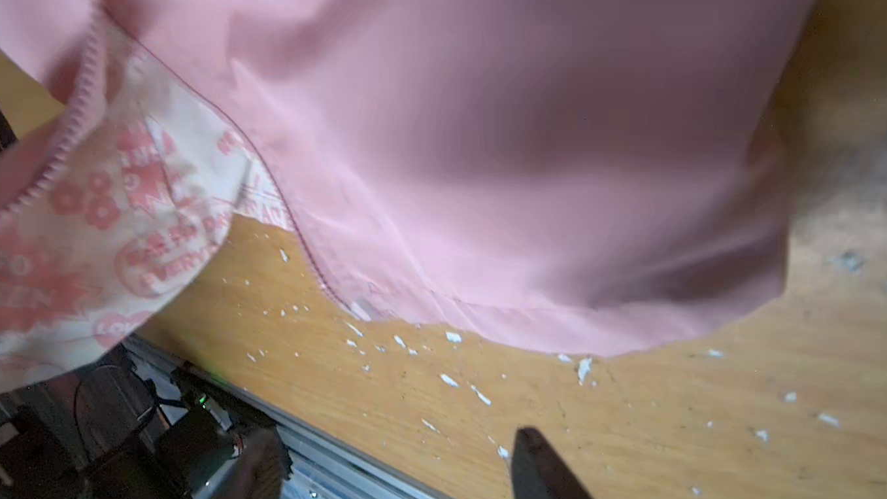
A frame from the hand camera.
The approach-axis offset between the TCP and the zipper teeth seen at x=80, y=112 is 3.3 in.
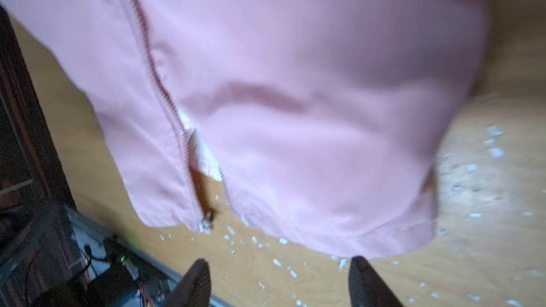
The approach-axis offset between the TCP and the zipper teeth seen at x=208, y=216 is 6.1 in.
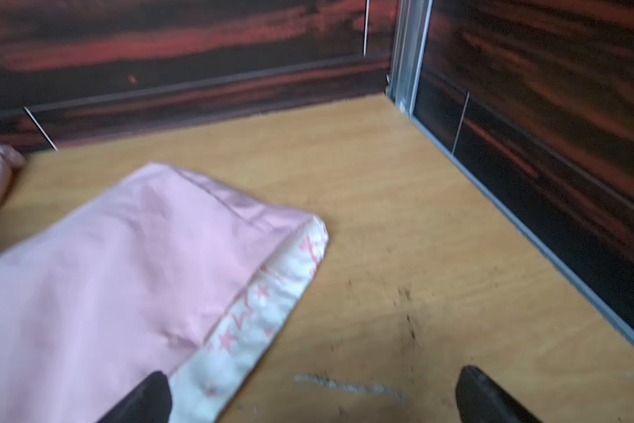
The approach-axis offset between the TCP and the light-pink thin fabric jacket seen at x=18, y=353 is 2.1 in.
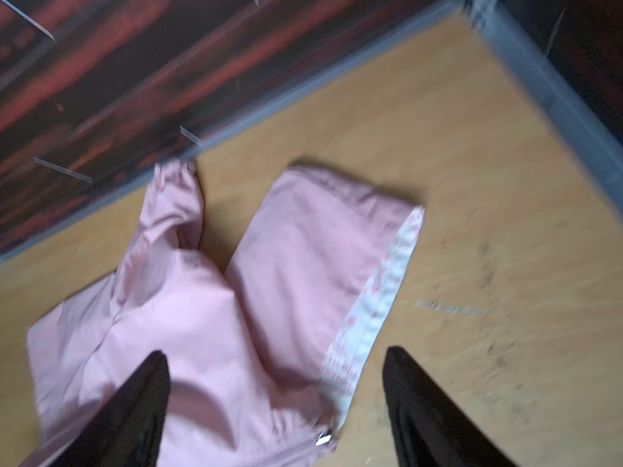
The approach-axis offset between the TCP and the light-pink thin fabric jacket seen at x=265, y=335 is 8.1 in.
